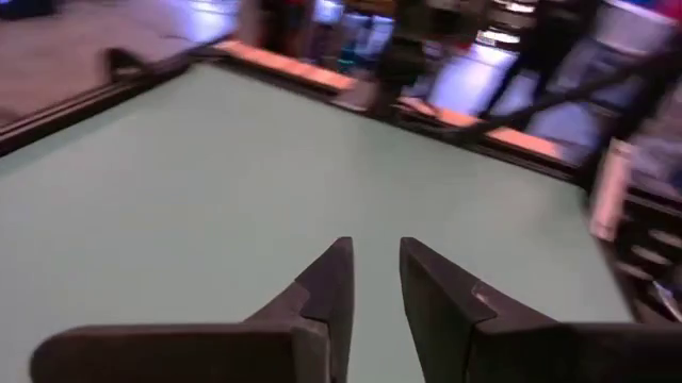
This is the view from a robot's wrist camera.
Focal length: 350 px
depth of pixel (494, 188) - 0.573 meters
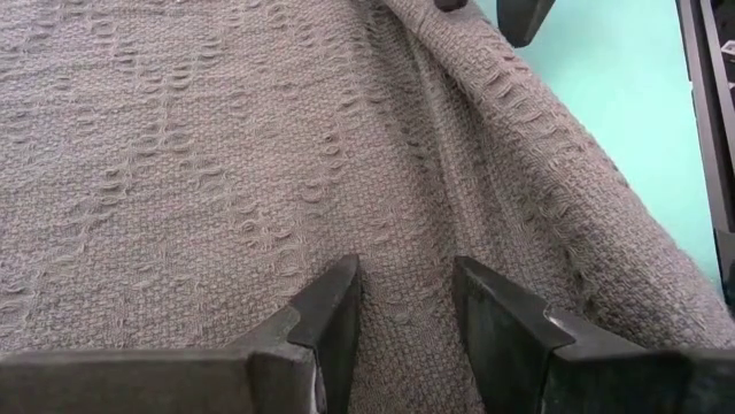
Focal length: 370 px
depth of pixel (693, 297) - 0.078 meters
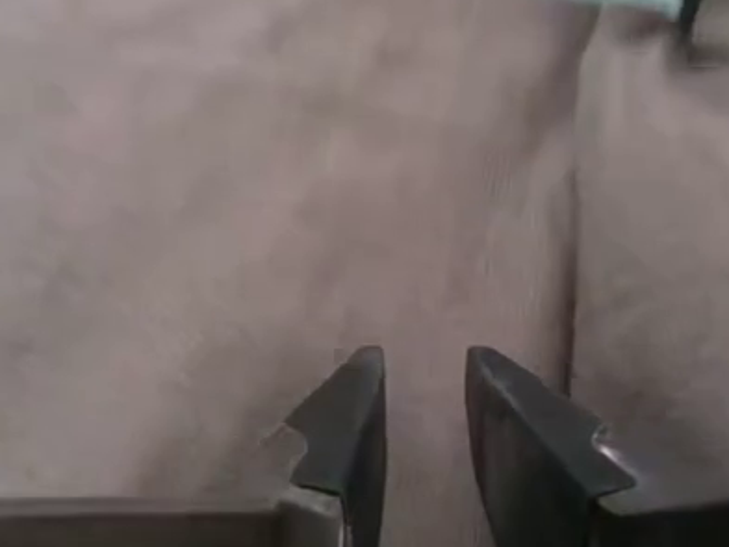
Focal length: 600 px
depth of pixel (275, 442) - 0.070 meters
